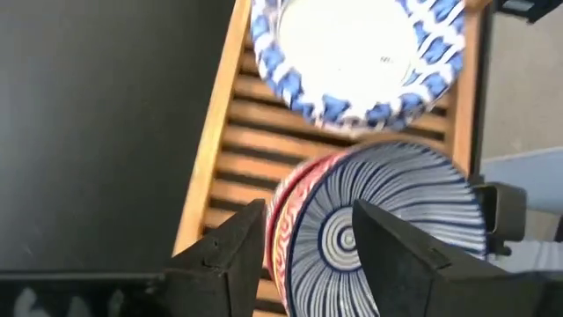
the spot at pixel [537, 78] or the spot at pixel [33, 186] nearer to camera The spot at pixel [33, 186], I think.
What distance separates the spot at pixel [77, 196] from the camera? I'd say 0.269 meters.
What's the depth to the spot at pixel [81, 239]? I'd say 0.263 meters.
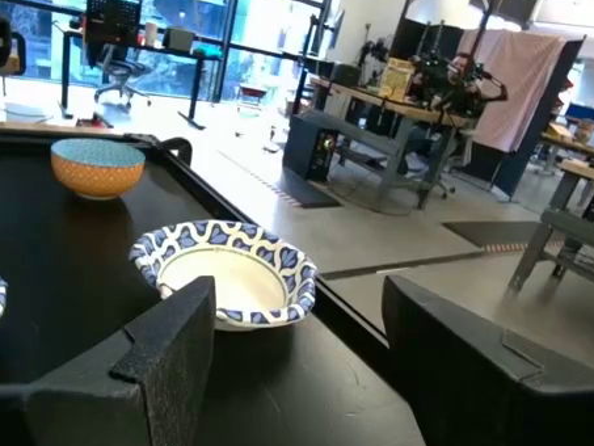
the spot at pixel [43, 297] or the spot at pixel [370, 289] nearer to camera The spot at pixel [43, 297], I think.
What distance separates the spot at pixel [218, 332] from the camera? I'd say 0.371 meters.
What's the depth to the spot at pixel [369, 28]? I'd say 4.566 meters.
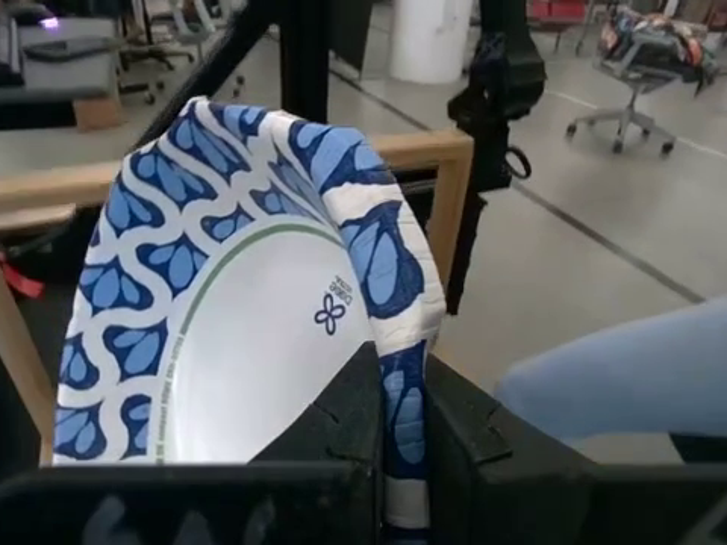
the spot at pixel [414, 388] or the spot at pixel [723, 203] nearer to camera The spot at pixel [414, 388], I think.
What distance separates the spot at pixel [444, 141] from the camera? I'd say 0.281 meters.
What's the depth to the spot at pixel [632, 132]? I'd say 3.262 meters.
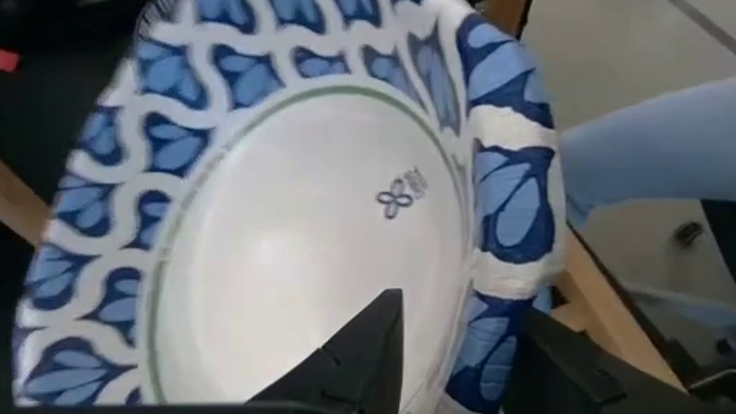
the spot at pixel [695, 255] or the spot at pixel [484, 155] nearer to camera The spot at pixel [484, 155], I think.
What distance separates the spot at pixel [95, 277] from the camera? I'd say 0.172 meters.
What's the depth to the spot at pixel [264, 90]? I'd say 0.170 meters.
